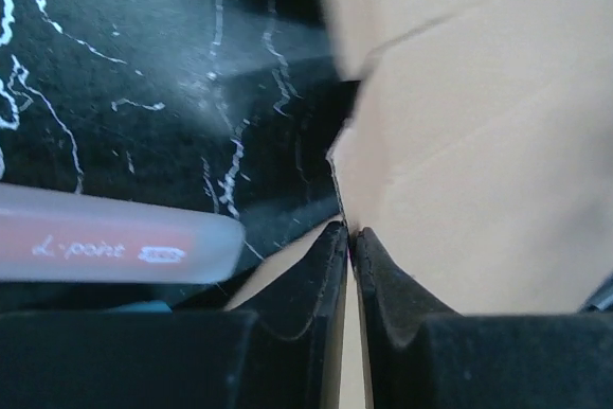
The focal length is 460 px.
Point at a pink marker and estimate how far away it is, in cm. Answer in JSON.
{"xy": [1, 232], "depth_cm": 10.5}
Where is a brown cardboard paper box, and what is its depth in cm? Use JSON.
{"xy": [522, 33], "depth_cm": 23.3}
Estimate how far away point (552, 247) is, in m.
0.36
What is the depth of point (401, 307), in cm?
8.1
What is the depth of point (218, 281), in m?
0.16
